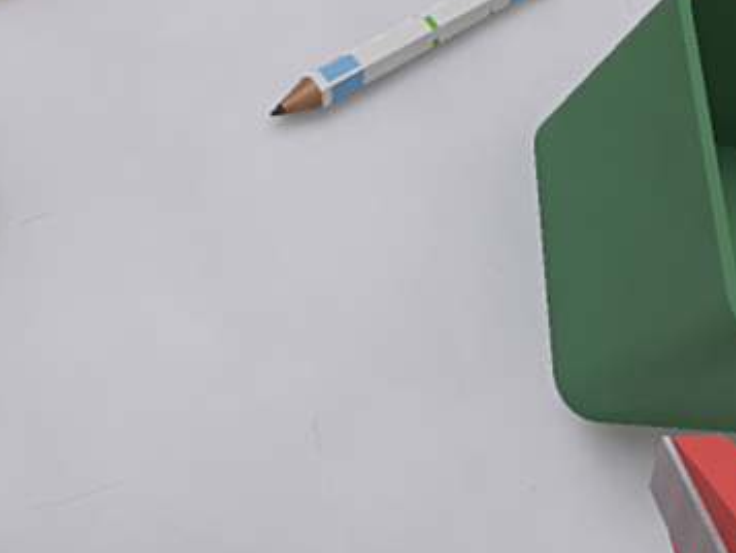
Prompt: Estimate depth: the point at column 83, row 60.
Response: 19.5 centimetres

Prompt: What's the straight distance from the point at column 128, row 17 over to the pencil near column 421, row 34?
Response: 7.4 centimetres

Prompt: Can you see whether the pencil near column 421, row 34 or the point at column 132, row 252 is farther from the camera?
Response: the pencil near column 421, row 34

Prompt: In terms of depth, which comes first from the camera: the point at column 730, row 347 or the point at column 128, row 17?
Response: the point at column 730, row 347

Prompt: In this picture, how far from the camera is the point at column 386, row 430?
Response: 18.6 centimetres

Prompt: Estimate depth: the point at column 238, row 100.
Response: 20.4 centimetres

